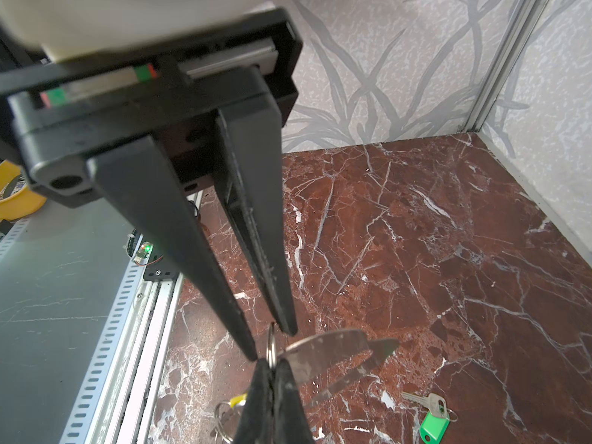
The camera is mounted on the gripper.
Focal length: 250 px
Query: Range to point (352, 106)?
Result: Point (352, 106) sits about 699 mm away.
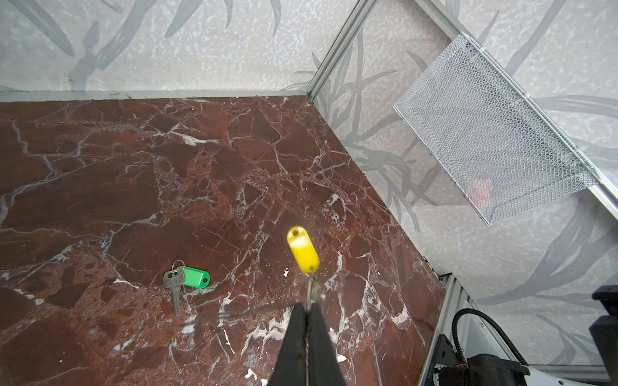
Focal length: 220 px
Query: Range to point (62, 120)?
Result: Point (62, 120) sits about 318 mm away.
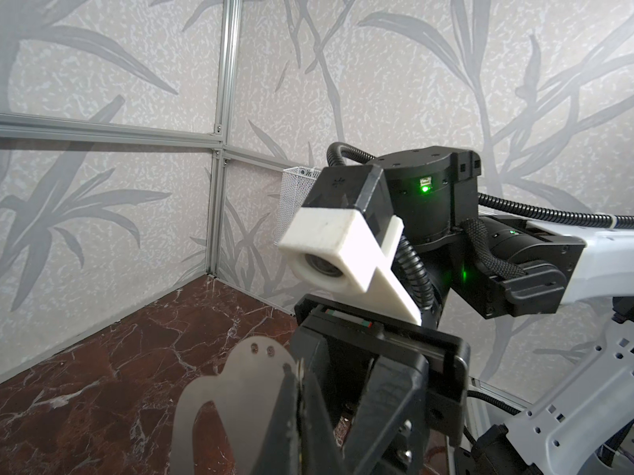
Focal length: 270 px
Query: Range to point (201, 165)?
Result: Point (201, 165) sits about 742 mm away.
